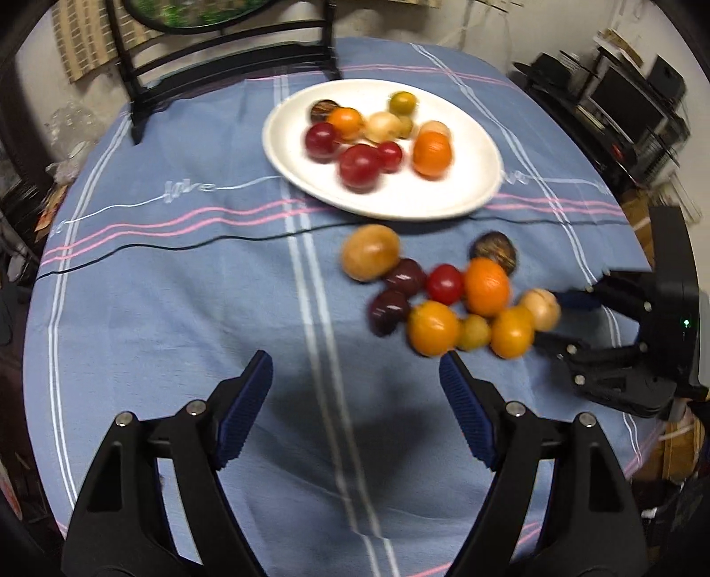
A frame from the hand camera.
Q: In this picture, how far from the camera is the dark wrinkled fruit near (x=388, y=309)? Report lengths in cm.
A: It's about 17.9 centimetres away.
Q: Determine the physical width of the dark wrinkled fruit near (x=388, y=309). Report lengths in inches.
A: It measures about 1.3 inches.
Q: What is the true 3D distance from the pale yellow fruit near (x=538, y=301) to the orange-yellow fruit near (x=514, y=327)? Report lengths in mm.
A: approx 42 millimetres
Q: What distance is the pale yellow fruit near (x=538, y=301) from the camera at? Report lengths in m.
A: The pale yellow fruit near (x=538, y=301) sits about 0.187 metres away.
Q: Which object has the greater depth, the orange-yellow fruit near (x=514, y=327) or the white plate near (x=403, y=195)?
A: Probably the white plate.
